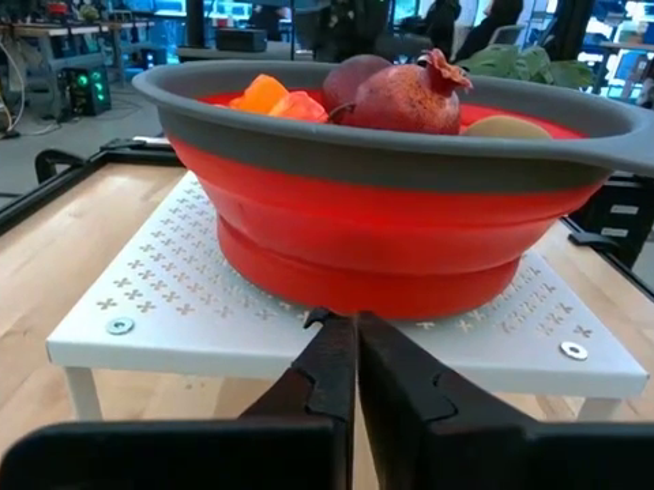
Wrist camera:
| measured depth of the surface at (108, 78) (cm) | 497.1 |
| depth reading for the surface at (374, 413) (cm) | 8.6 |
| distance camera to the surface at (74, 467) (cm) | 3.6 |
| depth of the surface at (134, 125) (cm) | 451.4 |
